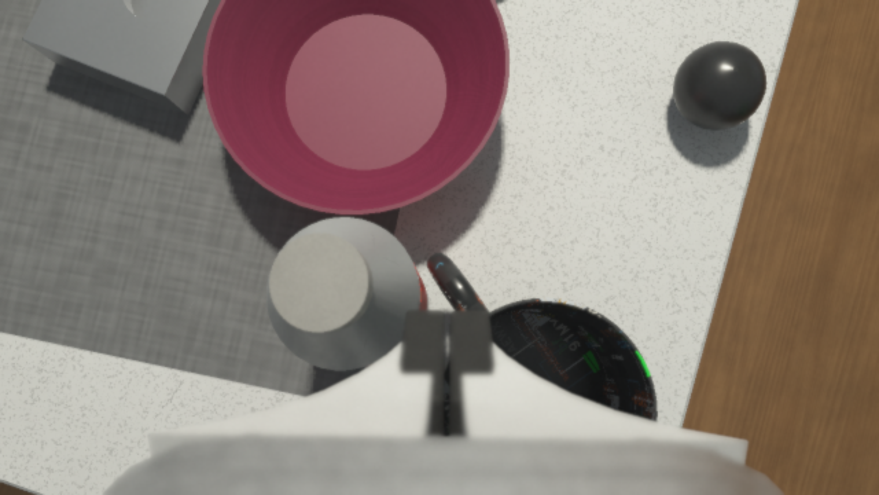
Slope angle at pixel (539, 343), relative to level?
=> About 0°
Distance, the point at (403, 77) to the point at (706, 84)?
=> About 149 mm
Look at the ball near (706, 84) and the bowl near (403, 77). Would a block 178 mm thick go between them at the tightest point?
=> Nope
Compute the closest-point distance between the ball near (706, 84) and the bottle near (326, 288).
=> About 152 mm
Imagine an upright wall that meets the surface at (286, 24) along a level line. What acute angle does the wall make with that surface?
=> About 37°
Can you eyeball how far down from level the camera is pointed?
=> About 82°
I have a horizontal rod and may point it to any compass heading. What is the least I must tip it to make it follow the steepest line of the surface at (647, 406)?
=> About 89°
